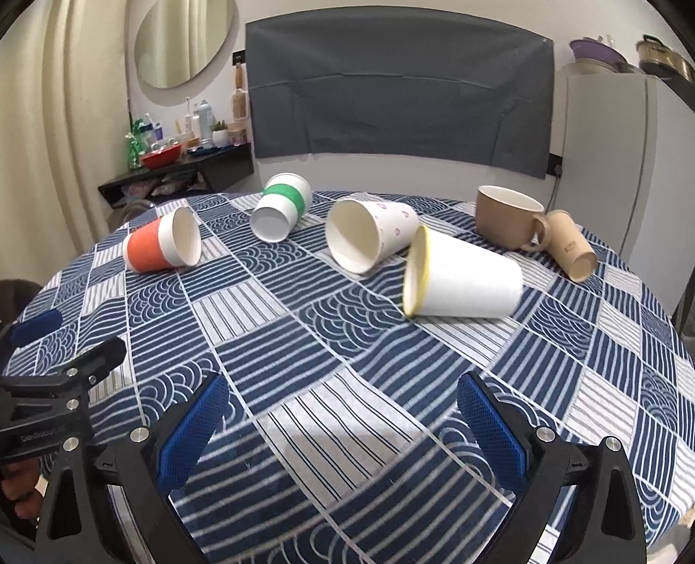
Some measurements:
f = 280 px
Prompt: How far does pixel x=534, y=185 lie from the point of view of this shot?
Response: 892 mm.

Prompt: Which is further into the scene, pixel x=179, y=281 or pixel x=247, y=415?
Response: Pixel x=179, y=281.

Prompt: Depth reading at pixel x=518, y=250?
Response: 344 mm.

Prompt: Estimate depth: pixel x=185, y=79.
Response: 824 mm.

Prompt: Tell me the distance from the viewpoint to pixel x=194, y=144.
Response: 934 mm.

Prompt: What's the distance to pixel x=301, y=428 from the camera position?
Response: 150 mm.

